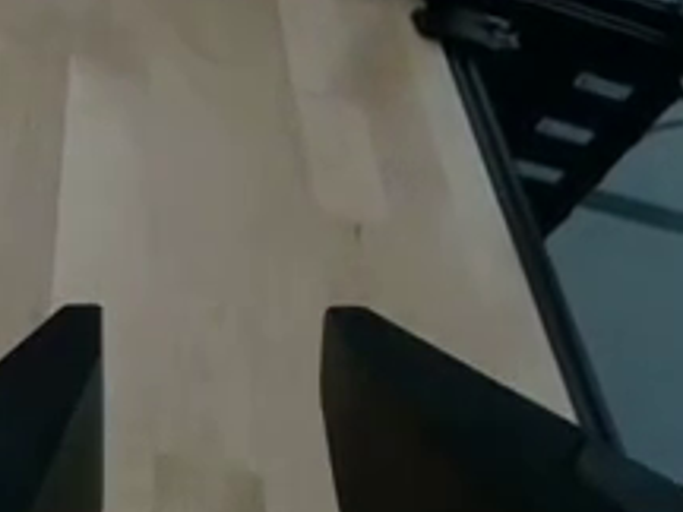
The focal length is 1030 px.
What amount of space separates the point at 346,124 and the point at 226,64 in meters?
0.074

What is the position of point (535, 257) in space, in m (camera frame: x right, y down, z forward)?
(0.098, 0.000, 0.572)

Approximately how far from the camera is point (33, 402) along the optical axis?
0.077 m

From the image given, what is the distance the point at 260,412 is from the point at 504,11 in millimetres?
433

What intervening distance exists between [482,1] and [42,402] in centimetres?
69.6

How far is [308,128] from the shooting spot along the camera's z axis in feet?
1.827

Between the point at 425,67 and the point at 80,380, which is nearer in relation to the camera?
the point at 80,380

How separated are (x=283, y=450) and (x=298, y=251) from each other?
11.1 centimetres

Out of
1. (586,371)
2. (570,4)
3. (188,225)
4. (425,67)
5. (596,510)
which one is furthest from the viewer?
(570,4)

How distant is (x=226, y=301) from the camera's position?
443 mm

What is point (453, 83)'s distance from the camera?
65.8cm

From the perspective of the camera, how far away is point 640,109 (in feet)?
2.715

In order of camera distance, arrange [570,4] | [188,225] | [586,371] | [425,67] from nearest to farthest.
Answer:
[188,225] → [586,371] → [425,67] → [570,4]

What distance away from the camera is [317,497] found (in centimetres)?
39.8

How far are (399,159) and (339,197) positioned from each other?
62mm

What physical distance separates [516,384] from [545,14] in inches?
13.80

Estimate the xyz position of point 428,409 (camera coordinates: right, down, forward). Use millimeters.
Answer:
(6, 12, 83)

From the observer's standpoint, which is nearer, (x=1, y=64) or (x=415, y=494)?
(x=415, y=494)

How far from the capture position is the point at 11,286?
0.391 m

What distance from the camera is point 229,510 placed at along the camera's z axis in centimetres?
37.5

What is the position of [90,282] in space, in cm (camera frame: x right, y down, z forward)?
(-10.3, 1.1, 41.2)

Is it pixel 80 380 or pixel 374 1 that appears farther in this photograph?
pixel 374 1

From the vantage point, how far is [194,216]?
46.9cm
